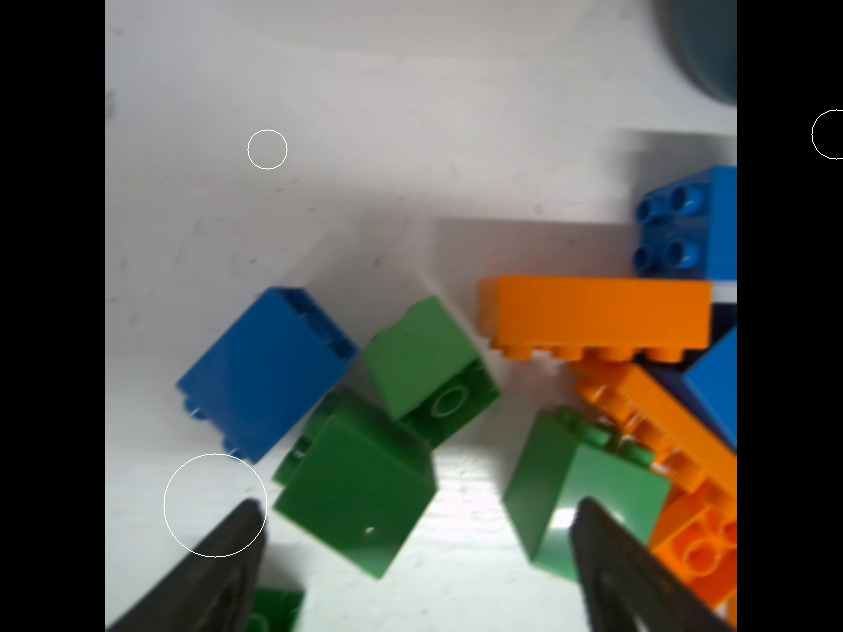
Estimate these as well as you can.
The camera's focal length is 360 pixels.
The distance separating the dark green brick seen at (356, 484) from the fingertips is 20 millimeters.
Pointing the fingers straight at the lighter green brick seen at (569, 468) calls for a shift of 47 millimeters right and 1 millimeter up.
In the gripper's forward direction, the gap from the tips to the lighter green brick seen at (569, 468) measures 13 millimeters.
